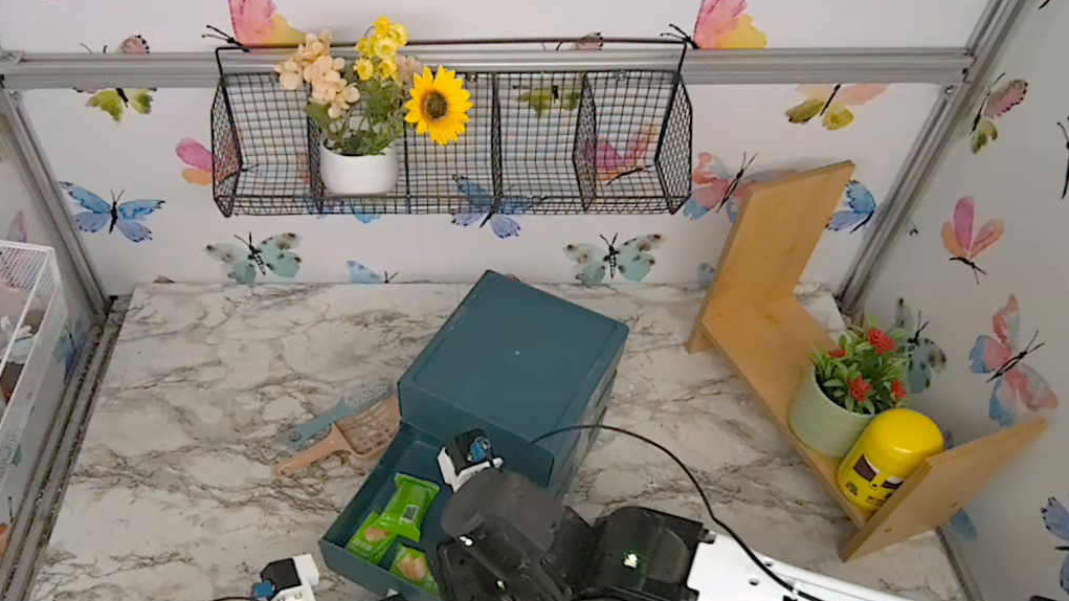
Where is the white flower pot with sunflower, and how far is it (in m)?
(361, 108), 0.881 m
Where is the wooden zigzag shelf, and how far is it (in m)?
(760, 339), 1.080 m
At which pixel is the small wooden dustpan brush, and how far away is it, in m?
(364, 426), 1.079 m
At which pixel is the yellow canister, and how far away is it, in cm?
(886, 449), 85.4 cm
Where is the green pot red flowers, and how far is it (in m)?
(848, 382), 0.879 m
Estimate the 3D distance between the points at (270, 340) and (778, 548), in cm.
74.8
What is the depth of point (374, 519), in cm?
87.9
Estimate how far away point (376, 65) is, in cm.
82.6
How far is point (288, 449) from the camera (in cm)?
104.8
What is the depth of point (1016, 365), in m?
0.911
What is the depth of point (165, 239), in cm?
118.5
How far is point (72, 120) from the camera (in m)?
1.024
